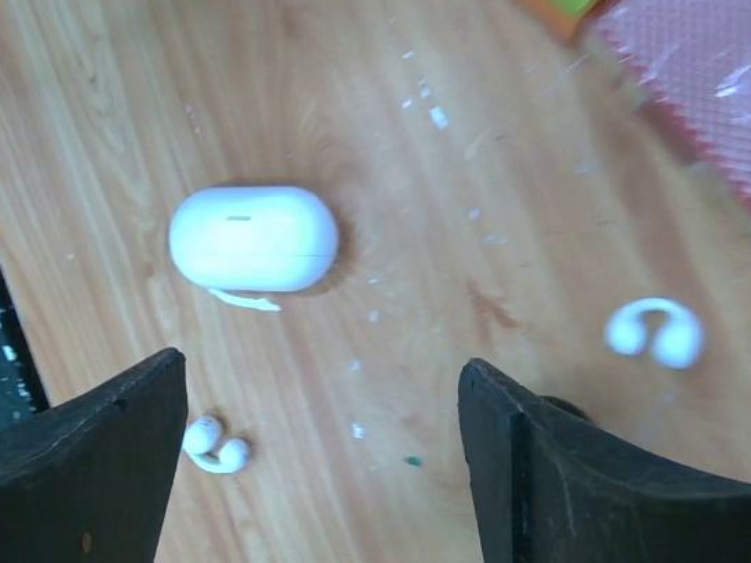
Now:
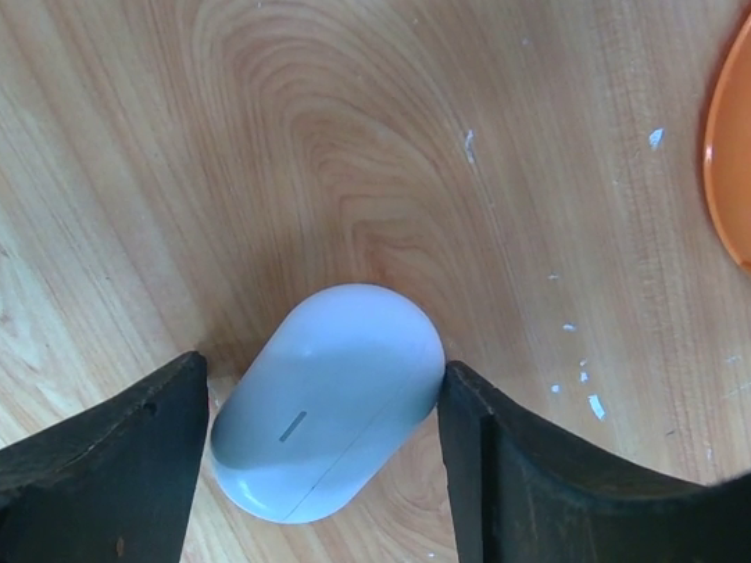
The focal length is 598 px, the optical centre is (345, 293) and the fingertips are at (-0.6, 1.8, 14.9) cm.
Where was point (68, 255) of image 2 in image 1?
[131, 38]
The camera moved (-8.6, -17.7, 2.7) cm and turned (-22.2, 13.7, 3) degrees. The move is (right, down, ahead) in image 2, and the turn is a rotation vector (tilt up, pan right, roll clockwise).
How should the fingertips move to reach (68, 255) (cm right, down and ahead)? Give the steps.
Same point in image 1: (131, 38)
Lens distortion: small
Corrected for the turn = (131, 38) rotated by (22.2, -13.7, -3) degrees = (-192, -370)
Disparity in y = -370 - 255 = -625 px
Pixels from centre = -370 - 293 = -663 px
Depth = (focal length * move down - pixels from centre * move ahead) / disparity = (598 * (-17.7) - (-663) * 2.7) / (-625) = (-10584.6 - (-1790.1)) / (-625) = -8794.5 / (-625) = 14.1 cm
Right of the camera = (x - centre x) * depth / focal length = (68 - 345) * 14.1 / 598 = -6.5 cm
Down from the camera = (y - centre y) * depth / focal length = (255 - 293) * 14.1 / 598 = -0.9 cm
From the fingertips = (right, down, depth) - fingertips = (-6.5, -0.9, 14.1) - (-0.6, 1.8, 14.9) = (-5.9, -2.7, -0.8) cm
Is that point where the fingertips would close? no
